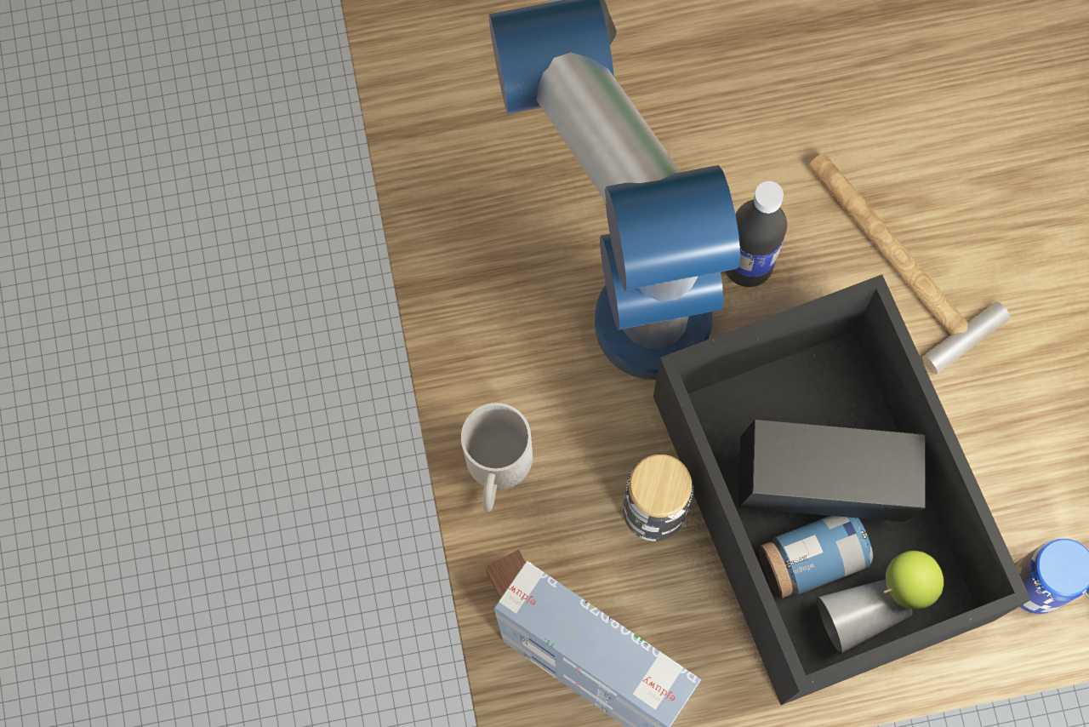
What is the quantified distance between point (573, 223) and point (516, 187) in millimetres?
82

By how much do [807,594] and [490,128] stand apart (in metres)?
0.674

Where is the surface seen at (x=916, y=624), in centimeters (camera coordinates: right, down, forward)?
(41.8, 29.3, 206.2)

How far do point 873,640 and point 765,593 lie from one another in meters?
0.218

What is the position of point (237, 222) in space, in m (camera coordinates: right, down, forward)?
(-0.520, -0.239, 3.118)

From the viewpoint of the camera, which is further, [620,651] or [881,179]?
[881,179]

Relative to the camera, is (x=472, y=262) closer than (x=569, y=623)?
No

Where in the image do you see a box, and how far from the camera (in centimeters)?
(591, 652), 178.1 centimeters

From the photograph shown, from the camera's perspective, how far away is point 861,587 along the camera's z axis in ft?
6.651

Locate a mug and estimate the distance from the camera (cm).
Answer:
(497, 449), 212.0 cm

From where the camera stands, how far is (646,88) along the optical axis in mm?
2241

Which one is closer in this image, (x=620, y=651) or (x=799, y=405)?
(x=620, y=651)

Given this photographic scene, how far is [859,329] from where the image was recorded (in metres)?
2.122

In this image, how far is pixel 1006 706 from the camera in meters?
2.890

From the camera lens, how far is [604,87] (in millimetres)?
1844

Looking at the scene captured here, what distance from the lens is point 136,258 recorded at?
10.181 feet

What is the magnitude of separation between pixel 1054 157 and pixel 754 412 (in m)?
0.487

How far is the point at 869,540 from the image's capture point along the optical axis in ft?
6.649

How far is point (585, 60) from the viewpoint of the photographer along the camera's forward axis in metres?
1.860
